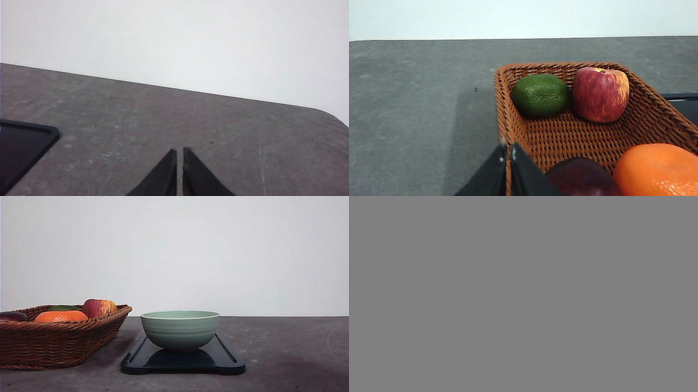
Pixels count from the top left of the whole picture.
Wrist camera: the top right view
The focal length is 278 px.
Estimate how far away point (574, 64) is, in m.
0.422
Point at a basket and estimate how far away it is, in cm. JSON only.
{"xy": [565, 138], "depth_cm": 34.5}
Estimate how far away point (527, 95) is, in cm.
35.6
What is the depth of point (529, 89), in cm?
35.7
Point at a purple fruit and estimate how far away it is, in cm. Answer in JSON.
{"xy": [585, 189], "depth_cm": 20.3}
